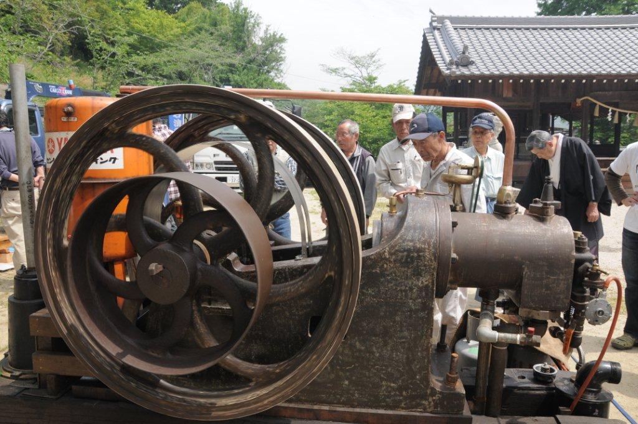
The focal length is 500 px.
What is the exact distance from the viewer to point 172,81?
79.2 feet

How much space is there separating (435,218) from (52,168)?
116 cm

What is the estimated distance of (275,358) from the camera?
165 centimetres

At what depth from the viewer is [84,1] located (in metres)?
22.7

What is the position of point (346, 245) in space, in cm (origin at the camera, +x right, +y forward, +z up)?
(7, 139, -9)

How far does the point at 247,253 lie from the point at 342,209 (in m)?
0.89

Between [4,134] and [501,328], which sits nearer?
[501,328]

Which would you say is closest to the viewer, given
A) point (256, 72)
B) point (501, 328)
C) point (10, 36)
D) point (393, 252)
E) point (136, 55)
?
point (393, 252)

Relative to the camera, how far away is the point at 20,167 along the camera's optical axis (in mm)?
1828

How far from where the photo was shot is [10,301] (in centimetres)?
190

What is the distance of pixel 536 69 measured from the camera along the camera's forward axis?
41.0 ft

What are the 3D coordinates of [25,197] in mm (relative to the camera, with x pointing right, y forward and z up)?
(-1065, 1830, 53)

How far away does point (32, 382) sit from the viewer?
1865 millimetres

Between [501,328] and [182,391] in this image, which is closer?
[182,391]

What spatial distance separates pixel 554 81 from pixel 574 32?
12.8 ft

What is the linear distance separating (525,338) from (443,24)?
15674 mm

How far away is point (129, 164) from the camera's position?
2354mm

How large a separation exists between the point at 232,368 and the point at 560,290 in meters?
1.05

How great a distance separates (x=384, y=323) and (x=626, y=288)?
2.88 meters

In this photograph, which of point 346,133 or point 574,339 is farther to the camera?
point 346,133

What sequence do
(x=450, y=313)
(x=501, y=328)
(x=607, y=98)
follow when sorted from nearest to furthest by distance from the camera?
1. (x=501, y=328)
2. (x=450, y=313)
3. (x=607, y=98)

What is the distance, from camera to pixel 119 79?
22.2 m

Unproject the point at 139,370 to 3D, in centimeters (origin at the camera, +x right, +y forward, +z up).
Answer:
(-55, 154, -48)
